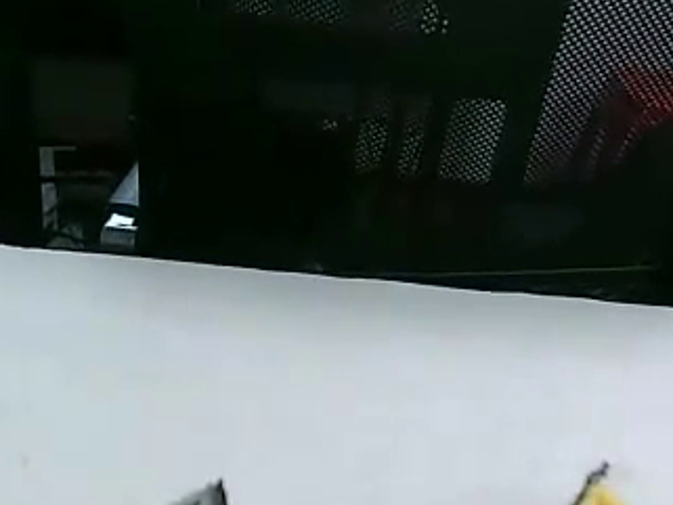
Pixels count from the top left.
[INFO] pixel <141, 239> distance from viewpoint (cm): 67.7
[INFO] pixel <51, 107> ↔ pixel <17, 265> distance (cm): 97.8
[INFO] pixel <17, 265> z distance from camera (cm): 47.4
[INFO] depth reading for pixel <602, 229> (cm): 65.2
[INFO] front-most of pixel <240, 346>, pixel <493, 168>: pixel <240, 346>
